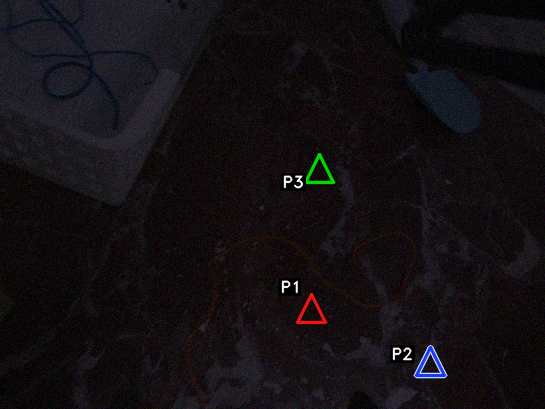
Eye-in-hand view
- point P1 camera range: 264 millimeters.
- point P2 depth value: 277 millimeters.
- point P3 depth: 324 millimeters.
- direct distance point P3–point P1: 119 millimeters.
